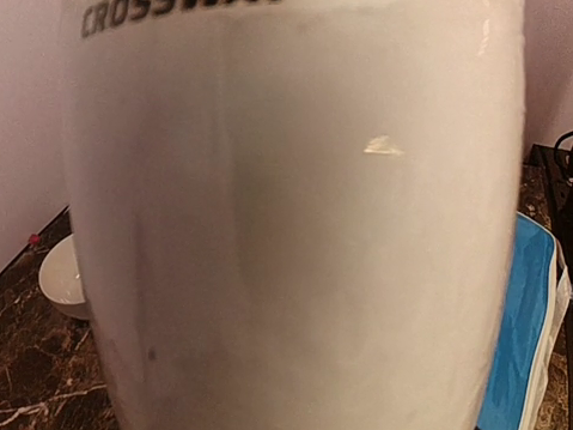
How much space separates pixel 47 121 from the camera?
563 mm

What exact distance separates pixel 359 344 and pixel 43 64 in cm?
66.6

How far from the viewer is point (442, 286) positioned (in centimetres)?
4.7

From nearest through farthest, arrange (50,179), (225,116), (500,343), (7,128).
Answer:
(225,116) < (500,343) < (7,128) < (50,179)

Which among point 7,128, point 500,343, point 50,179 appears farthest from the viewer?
point 50,179

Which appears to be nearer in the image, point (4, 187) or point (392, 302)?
point (392, 302)

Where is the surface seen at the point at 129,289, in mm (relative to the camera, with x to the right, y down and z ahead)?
(-19, 9, 47)

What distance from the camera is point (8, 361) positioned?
1.239 feet

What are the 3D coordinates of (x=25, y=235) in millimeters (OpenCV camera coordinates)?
(-410, 33, 556)

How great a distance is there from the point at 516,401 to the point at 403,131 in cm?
35.6

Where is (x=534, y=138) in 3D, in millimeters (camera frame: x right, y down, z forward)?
(454, -139, 650)

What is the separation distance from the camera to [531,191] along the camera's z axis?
54.1 centimetres

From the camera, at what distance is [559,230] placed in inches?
18.25

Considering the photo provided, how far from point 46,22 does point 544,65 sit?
815 millimetres

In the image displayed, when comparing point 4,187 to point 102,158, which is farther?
point 4,187

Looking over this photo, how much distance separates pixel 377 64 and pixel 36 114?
0.65 m

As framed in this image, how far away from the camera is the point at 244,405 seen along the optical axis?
0.151 ft

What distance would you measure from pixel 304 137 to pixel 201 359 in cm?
2.8

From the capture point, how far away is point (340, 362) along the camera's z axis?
45 mm

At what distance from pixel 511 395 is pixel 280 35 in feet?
1.21

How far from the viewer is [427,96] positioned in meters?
0.04

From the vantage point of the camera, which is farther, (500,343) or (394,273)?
(500,343)

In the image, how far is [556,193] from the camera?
0.53 metres
